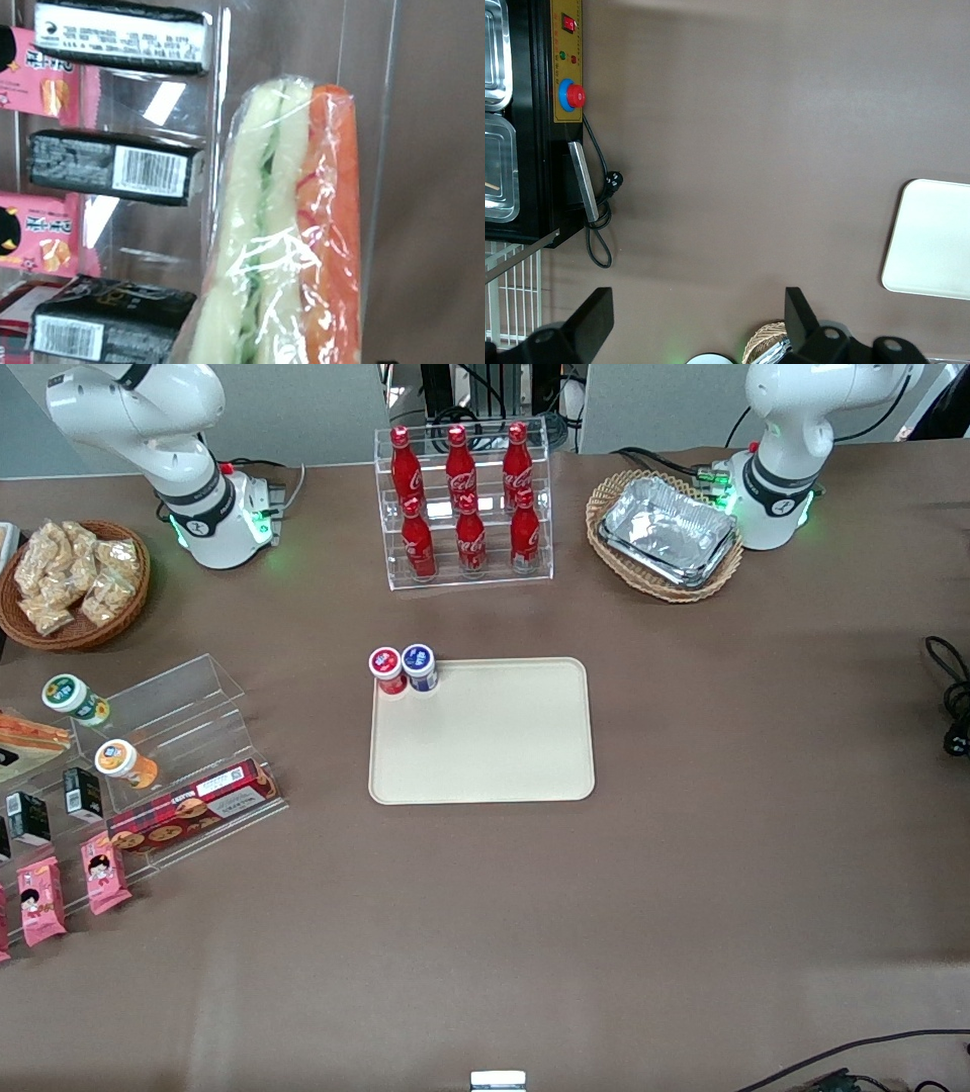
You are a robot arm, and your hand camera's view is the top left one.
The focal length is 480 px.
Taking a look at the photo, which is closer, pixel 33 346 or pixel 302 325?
pixel 302 325

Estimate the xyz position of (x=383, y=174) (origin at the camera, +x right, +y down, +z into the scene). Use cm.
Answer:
(10.7, -0.6, 35.5)

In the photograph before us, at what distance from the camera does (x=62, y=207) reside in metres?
0.310

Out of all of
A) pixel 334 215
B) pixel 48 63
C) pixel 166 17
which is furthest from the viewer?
pixel 48 63

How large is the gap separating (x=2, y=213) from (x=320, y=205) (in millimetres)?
232

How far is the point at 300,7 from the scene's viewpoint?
345 millimetres

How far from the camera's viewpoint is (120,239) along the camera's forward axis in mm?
374

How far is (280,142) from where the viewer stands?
0.173m

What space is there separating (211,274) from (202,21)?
0.383ft

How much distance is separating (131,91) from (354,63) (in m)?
0.163

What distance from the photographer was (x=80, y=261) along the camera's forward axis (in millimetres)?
317

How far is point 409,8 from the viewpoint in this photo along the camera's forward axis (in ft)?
1.108

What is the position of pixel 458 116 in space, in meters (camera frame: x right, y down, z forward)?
(0.162, -0.049, 0.344)

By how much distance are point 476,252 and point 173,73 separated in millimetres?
274

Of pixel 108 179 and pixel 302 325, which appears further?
pixel 108 179

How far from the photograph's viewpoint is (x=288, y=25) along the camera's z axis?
34.7 centimetres

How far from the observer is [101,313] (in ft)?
0.777

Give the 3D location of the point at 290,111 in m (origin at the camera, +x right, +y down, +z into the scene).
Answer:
(0.018, -0.026, 0.181)

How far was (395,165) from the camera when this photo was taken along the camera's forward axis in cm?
35.3

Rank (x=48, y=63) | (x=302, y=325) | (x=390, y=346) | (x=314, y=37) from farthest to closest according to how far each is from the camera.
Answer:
1. (x=390, y=346)
2. (x=314, y=37)
3. (x=48, y=63)
4. (x=302, y=325)

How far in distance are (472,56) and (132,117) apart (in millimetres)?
252

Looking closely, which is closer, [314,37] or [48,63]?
[48,63]
